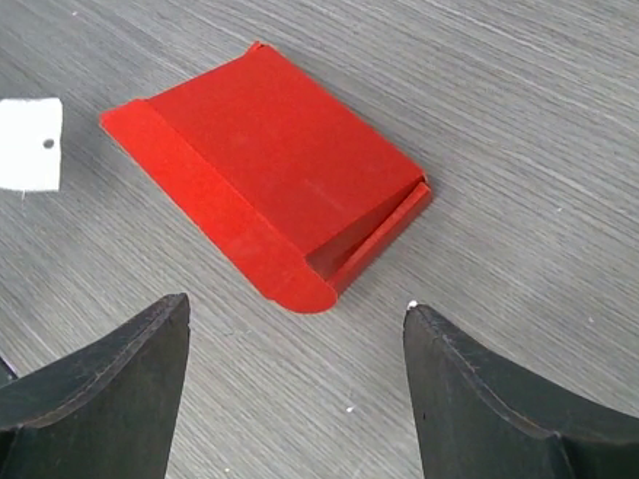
- depth of the point at [510, 367]: 99 mm
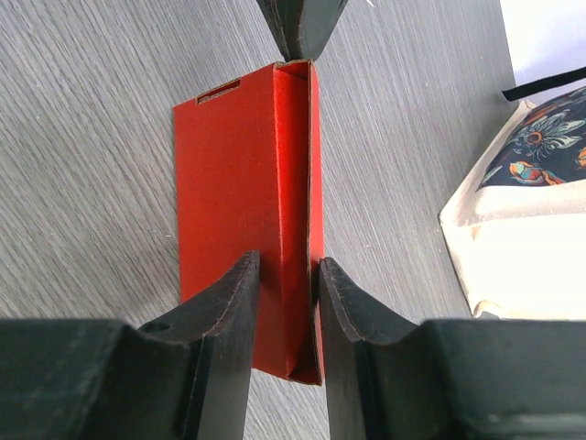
- depth of the point at [22, 29]: 153 mm
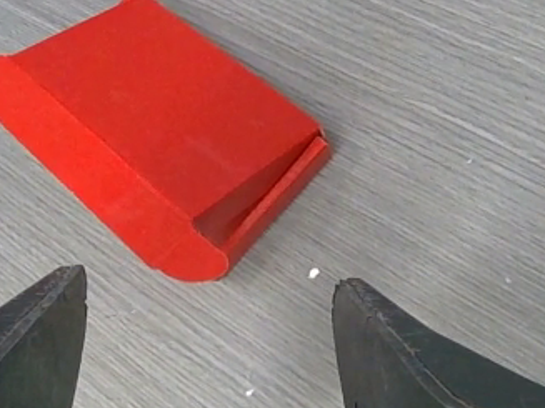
- depth of the point at [47, 398]: 114 mm
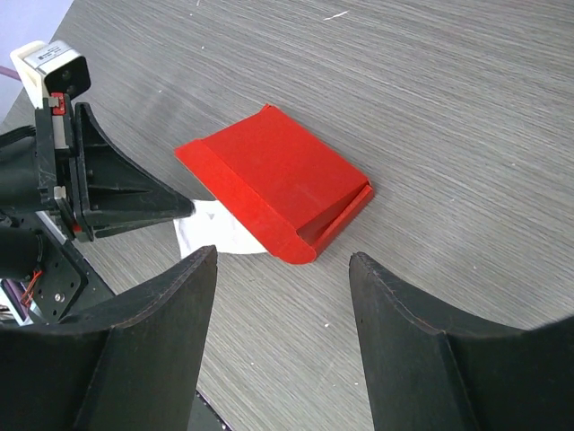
- depth of the point at [426, 19]: 305 mm
